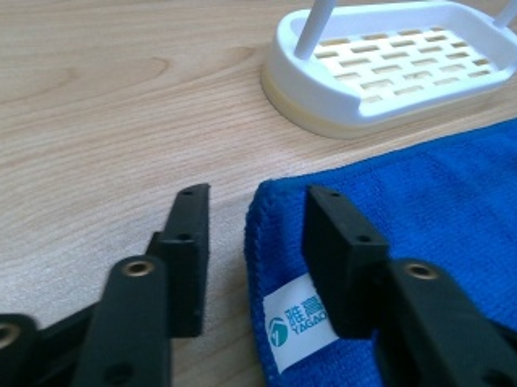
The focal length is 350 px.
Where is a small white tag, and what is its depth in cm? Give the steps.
Location: (296, 323)
Edges: (278, 289), (308, 355)
Span in pixels = √((308 − 278)² + (355 − 289)²) = 72 px
Actual span ≈ 1.7 cm
Depth = focal length × actual span / span in pixels = 350 × 1.7 / 72 = 8.3 cm
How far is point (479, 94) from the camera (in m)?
0.20
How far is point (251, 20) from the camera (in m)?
0.21
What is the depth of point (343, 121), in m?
0.16
